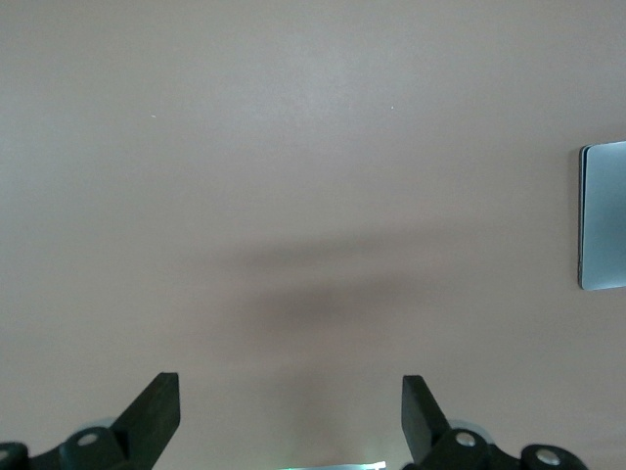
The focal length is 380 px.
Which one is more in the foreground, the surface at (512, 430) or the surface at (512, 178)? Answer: The surface at (512, 178).
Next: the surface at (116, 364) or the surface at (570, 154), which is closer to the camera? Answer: The surface at (570, 154).
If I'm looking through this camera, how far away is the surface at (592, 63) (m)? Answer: 0.493 m.
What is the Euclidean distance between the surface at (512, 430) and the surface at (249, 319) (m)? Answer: 0.460 m.
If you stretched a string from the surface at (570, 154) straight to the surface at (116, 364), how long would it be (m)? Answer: 0.750 m.
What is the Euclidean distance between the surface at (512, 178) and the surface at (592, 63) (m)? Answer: 0.174 m.
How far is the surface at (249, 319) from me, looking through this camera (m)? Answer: 0.584 m.
